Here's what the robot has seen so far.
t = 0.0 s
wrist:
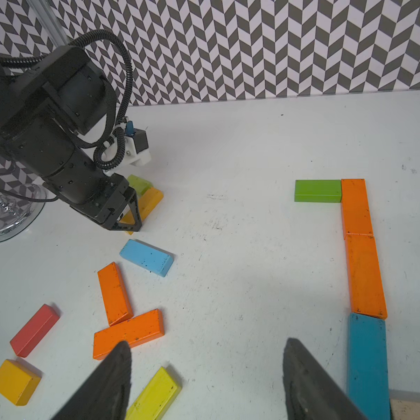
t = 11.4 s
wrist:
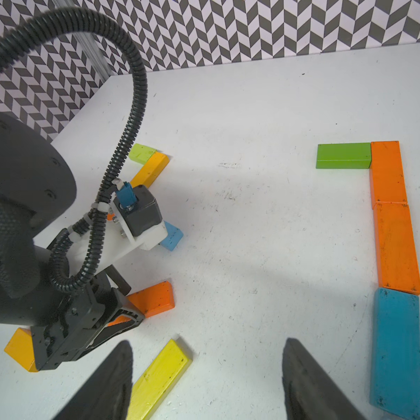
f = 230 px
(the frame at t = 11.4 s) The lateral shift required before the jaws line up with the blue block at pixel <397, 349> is 0.157 m right.
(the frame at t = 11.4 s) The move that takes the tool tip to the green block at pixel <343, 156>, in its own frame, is 0.181 m right, 0.021 m up and 0.233 m forward.
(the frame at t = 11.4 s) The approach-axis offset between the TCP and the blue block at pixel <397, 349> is 0.062 m.
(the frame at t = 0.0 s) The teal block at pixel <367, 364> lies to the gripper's right.
